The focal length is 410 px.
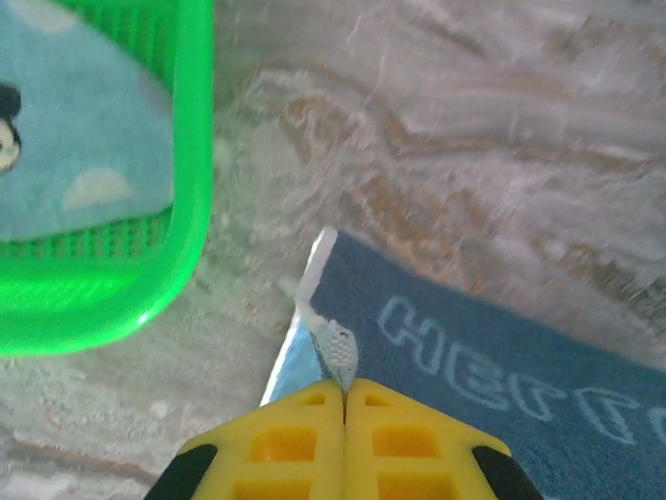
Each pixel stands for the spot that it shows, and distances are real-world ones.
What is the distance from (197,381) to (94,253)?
0.345ft

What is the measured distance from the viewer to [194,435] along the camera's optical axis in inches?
10.14

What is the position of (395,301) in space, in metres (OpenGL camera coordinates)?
(0.037, -0.032, -0.259)

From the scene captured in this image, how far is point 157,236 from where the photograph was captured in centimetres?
26.3

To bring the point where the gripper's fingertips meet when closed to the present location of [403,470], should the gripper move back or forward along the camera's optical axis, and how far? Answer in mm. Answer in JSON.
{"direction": "back", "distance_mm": 35}

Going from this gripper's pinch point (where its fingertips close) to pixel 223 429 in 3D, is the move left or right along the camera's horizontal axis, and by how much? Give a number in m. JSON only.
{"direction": "left", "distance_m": 0.021}

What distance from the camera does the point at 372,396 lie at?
8.2cm

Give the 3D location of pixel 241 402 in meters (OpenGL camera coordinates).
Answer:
(-0.062, -0.098, -0.263)

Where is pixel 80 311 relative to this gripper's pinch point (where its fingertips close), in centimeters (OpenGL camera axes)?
(-11.0, 0.9, -7.8)

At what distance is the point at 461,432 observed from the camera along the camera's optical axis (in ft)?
0.219

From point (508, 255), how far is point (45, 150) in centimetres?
31.7

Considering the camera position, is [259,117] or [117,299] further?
[259,117]

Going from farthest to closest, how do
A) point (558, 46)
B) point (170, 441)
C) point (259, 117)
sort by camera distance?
point (558, 46) → point (259, 117) → point (170, 441)

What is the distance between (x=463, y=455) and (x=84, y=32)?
32.0cm

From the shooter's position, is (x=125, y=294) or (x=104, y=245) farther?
(x=104, y=245)

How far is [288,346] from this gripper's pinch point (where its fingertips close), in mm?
182

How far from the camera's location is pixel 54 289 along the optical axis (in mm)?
238

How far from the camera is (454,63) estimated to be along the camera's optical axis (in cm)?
30.4

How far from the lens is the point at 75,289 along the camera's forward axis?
0.239 metres

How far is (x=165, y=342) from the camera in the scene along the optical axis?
26.2 centimetres

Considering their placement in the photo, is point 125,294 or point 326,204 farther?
point 326,204

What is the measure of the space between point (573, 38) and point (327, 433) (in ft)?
1.211

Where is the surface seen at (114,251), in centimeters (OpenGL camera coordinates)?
(-14.3, -0.1, -26.0)

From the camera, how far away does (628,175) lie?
309 millimetres

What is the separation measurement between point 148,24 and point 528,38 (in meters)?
0.279

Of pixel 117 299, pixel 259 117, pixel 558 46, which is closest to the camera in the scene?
pixel 117 299

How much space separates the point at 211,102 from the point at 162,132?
0.091 metres
